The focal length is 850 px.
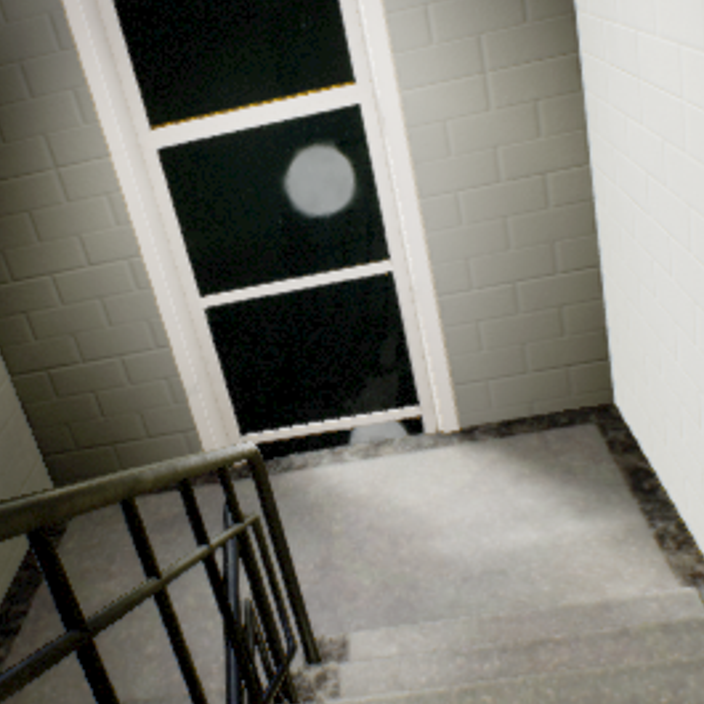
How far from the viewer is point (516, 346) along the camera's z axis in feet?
14.0

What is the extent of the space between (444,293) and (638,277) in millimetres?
962

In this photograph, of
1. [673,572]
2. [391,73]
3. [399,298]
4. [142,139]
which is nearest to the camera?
[673,572]

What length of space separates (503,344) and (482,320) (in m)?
0.17

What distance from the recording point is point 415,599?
3463 millimetres

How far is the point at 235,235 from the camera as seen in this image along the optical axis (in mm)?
4181

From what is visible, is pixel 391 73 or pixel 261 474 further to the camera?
pixel 391 73

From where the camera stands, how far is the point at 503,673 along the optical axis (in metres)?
2.63

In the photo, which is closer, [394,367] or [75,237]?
[75,237]

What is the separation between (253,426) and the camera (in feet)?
15.4

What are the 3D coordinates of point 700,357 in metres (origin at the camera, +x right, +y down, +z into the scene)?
(1.14, 0.01, 2.93)

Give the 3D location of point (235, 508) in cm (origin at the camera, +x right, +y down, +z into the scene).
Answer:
(-31, 40, 221)

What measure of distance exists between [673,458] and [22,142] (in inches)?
123

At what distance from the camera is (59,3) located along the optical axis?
3.50 m

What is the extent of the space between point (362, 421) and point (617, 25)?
94.3 inches

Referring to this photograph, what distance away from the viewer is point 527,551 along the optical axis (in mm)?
3588

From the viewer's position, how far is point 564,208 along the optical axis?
13.0 feet

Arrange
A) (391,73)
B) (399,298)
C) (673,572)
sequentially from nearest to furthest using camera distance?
(673,572) < (391,73) < (399,298)

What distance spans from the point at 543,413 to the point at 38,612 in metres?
2.61

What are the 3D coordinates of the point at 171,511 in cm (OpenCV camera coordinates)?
(-93, 79, 430)

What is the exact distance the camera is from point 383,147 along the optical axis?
12.9 ft

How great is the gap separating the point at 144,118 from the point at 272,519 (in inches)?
85.1

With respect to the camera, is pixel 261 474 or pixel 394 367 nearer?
pixel 261 474
